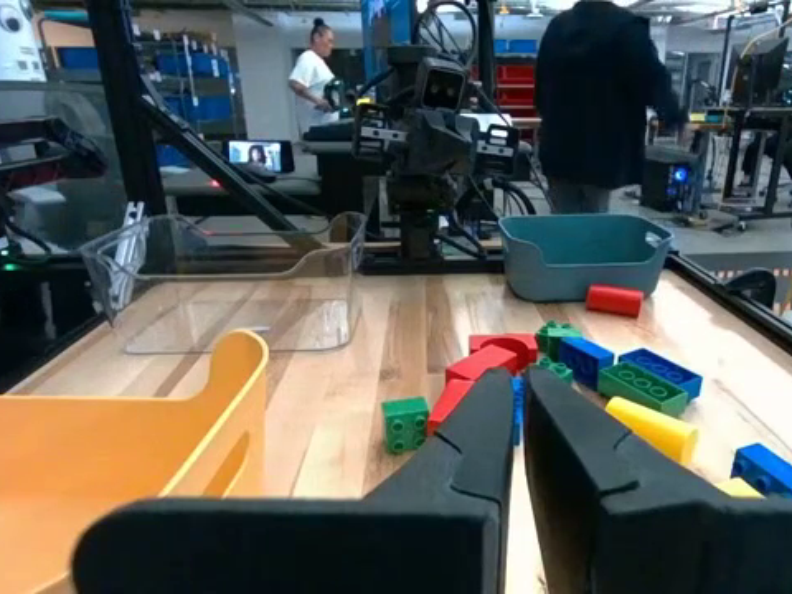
Give the up/down error between the gripper's forward axis and the yellow block at pixel (x=672, y=436), measured in the wrist camera view. (Unit: inches) Round it.
6 inches down.

Which way must you shift to be aligned with the yellow block at pixel (x=672, y=436): left or right?
Right.

Estimate the left/right move needed to align the gripper with the blue block at pixel (x=642, y=357). (Unit: inches) Round it.
6 inches right.

Estimate how far the blue brick at pixel (x=588, y=357) sits to the left or right of the gripper tips. (Unit: inches) Round it.
4 inches right.

Robot, how far forward along the gripper's pointing direction is the blue brick at pixel (x=588, y=357) from your fingertips (inches)? Round it.
13 inches.

